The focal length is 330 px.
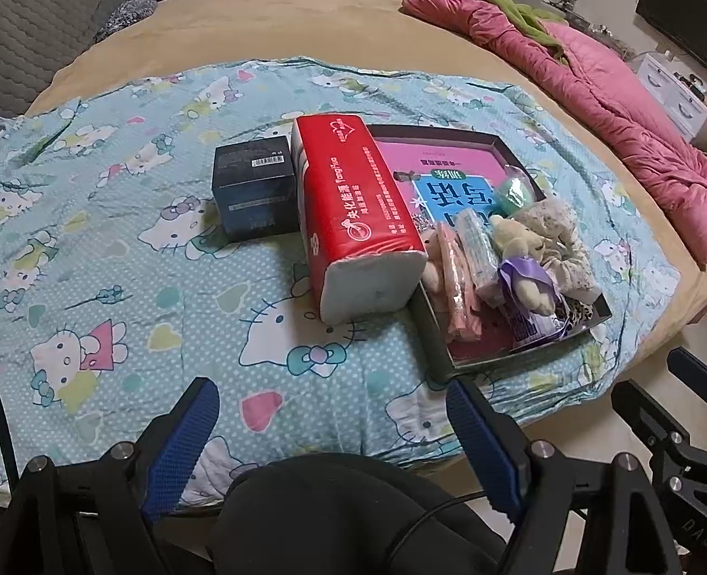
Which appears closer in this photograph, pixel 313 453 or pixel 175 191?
pixel 313 453

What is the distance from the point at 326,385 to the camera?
0.248 meters

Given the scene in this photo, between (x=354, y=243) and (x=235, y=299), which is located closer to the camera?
(x=354, y=243)

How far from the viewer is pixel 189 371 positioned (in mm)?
237

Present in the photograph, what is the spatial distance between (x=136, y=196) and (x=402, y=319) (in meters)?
0.329

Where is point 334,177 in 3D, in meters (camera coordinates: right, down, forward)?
(-0.014, -0.086, 0.249)

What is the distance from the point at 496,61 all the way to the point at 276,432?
3.459ft

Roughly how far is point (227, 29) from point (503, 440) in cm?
99.9

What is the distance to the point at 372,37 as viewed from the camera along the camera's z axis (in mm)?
688

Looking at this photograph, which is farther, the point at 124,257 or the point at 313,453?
the point at 124,257

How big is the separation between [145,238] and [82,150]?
26.9 cm

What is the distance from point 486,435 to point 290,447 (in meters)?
0.191

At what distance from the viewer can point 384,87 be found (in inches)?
20.68

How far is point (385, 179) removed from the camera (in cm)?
25.6

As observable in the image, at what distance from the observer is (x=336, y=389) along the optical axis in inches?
9.76

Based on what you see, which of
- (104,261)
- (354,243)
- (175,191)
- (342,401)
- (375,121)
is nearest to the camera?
(354,243)

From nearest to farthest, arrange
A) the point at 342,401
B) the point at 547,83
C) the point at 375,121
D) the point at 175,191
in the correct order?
1. the point at 342,401
2. the point at 175,191
3. the point at 375,121
4. the point at 547,83

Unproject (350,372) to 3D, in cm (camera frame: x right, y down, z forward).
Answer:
(-0.2, 6.7, 25.6)

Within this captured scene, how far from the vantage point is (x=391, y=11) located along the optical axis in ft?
3.047

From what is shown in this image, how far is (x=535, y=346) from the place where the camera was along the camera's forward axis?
26.3 cm

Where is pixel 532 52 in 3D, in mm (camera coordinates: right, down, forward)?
(529, -676, 680)

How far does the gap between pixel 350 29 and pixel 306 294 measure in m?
0.826

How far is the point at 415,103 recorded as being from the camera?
0.506 metres
